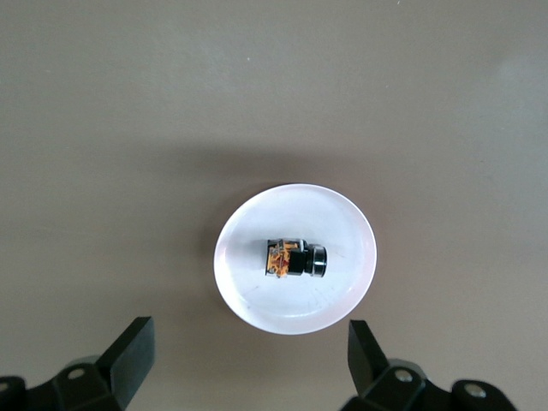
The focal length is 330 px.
<question>How far into the scene is the small white round plate, counting from the camera, in millimeters?</question>
<answer>about 407 mm</answer>
<question>Any idea how wide the small white round plate is, in millimeters?</question>
<answer>about 184 mm</answer>
